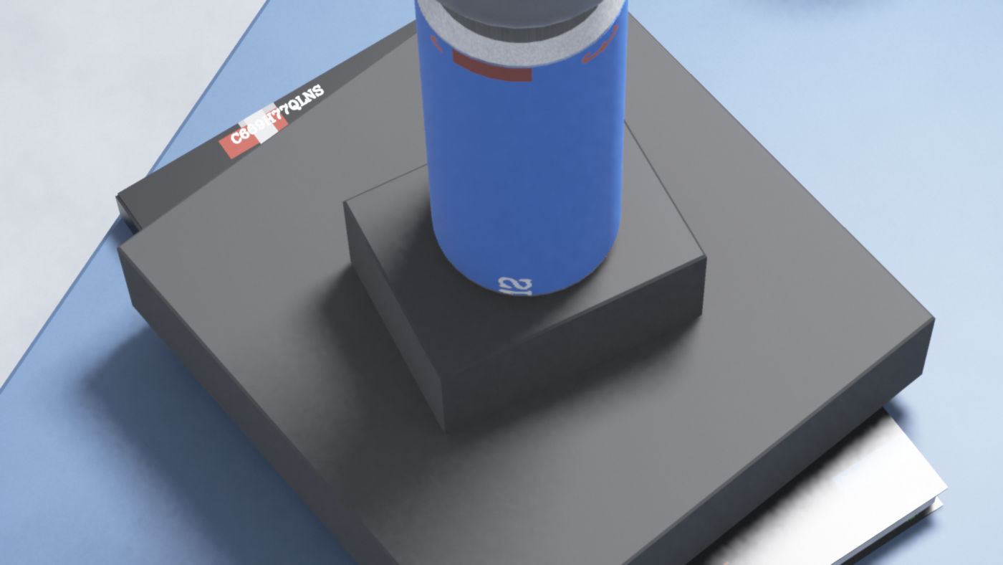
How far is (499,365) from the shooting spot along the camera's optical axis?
88.7 cm

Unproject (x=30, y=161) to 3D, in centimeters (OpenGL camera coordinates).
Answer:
(-26.7, 6.8, -180.6)

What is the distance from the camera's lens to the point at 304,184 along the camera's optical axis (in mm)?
948

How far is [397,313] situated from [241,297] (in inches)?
2.32

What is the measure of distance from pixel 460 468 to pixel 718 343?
0.084 metres

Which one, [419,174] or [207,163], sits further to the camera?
[207,163]

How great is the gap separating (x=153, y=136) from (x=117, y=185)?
3.6 cm

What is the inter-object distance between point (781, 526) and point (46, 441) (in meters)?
0.225

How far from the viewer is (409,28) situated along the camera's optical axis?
1019mm

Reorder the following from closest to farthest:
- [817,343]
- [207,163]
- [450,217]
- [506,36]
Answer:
[506,36] < [450,217] < [817,343] < [207,163]

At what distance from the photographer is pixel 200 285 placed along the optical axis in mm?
934

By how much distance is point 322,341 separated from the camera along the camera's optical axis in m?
0.925

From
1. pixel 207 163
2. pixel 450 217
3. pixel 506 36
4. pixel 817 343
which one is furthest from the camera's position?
pixel 207 163

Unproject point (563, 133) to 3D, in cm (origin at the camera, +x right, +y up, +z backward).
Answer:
(1.6, 3.7, -80.4)

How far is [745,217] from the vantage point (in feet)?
3.086

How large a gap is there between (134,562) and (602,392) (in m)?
0.153

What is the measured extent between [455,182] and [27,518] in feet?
0.670

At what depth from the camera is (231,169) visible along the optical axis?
3.120 feet

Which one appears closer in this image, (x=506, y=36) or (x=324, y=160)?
(x=506, y=36)

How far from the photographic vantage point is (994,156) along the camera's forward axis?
1.011m

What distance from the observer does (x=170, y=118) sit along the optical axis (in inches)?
71.51

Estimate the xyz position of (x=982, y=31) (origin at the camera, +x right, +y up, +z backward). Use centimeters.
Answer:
(15.6, 8.1, -103.1)
